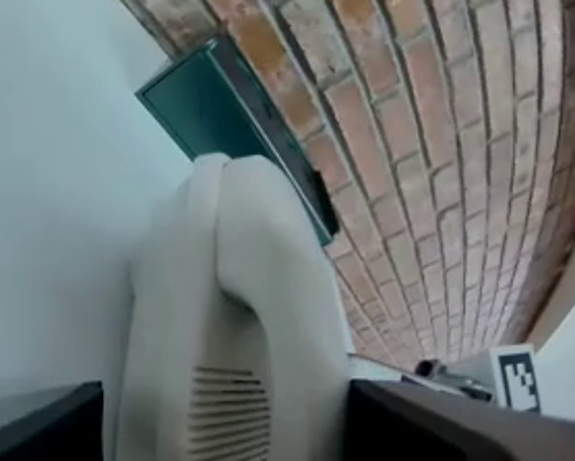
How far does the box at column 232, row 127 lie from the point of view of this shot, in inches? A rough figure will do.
It's 10 in away.
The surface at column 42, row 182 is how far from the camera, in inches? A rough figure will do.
Somewhere near 5 in.
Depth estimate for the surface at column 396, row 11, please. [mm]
333 mm.
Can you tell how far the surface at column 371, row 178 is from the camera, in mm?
Its depth is about 526 mm.
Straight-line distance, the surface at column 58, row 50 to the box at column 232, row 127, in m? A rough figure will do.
Estimated: 0.14 m.
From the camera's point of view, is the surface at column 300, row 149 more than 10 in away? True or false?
True.
